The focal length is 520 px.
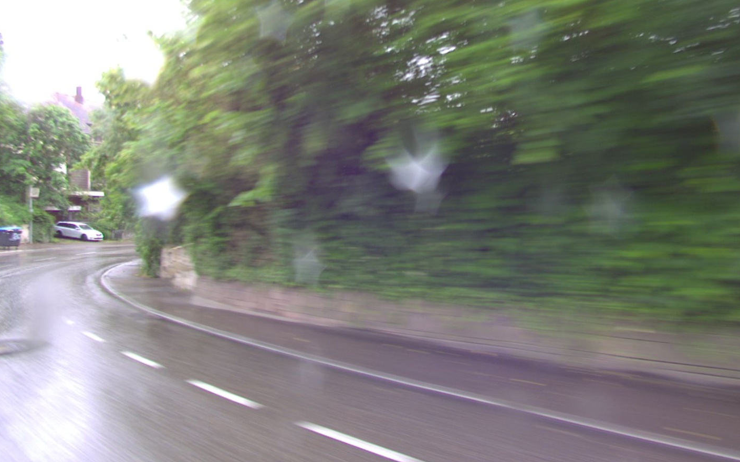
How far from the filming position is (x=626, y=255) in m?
5.48

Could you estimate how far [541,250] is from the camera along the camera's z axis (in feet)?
20.2

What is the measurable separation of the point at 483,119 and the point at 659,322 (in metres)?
2.68

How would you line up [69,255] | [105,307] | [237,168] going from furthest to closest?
[69,255] → [105,307] → [237,168]

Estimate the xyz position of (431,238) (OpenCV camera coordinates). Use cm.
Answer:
(82, 10, 704)

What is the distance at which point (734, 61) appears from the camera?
4.18 metres

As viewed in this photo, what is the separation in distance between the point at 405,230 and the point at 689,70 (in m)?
3.84

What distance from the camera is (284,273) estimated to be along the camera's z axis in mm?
9495

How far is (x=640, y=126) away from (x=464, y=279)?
2.72 meters

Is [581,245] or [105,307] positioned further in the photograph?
[105,307]

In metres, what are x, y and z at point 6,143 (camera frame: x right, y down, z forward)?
(-26.81, -6.29, 37.84)

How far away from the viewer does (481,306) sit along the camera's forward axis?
6.63m

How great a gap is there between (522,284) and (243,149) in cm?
557

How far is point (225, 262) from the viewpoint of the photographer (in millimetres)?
11124

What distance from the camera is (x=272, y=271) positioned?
9.80 m

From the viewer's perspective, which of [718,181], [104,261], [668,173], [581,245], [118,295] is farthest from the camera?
[104,261]

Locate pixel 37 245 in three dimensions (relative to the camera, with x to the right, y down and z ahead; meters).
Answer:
(-24.64, 1.03, 38.13)

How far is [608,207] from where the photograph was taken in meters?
5.52

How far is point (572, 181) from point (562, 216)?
41 centimetres

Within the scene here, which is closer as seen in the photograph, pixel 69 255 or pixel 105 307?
pixel 105 307

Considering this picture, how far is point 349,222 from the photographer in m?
8.15

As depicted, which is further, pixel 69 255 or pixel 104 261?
pixel 69 255

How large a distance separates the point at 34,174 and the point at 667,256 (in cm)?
4632
